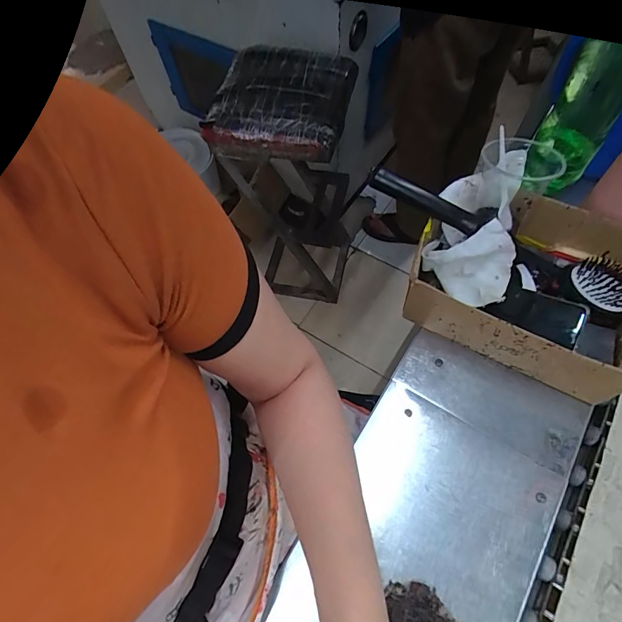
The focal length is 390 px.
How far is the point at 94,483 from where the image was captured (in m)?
0.17

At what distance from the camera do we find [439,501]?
0.46 meters

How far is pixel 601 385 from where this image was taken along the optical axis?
445 millimetres

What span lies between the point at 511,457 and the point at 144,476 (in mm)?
436

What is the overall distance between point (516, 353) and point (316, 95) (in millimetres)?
681

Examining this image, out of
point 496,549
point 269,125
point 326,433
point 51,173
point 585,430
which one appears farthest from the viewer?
point 269,125

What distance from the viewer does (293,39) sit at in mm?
963

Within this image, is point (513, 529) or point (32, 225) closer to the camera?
point (32, 225)

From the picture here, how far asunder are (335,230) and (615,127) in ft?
3.11

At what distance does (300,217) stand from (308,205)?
0.07 metres

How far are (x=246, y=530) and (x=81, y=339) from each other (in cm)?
26.1

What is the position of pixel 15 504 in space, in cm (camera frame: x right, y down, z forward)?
(-11.4, 7.5, 15.2)

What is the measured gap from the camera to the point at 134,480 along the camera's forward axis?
185 millimetres

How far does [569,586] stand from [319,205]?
115.0cm

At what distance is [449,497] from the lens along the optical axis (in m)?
0.46

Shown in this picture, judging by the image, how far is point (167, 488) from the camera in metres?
0.20

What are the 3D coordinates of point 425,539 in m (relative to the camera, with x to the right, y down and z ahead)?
(0.128, 0.255, 0.440)

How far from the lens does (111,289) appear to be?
0.548 feet

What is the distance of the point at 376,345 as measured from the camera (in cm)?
127.1

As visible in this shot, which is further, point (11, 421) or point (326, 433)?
point (326, 433)

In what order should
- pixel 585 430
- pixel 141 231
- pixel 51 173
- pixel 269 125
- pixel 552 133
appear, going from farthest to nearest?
1. pixel 269 125
2. pixel 552 133
3. pixel 585 430
4. pixel 141 231
5. pixel 51 173

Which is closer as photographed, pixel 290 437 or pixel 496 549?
pixel 290 437

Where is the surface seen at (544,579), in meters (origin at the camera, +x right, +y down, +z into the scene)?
(0.261, 0.300, 0.439)
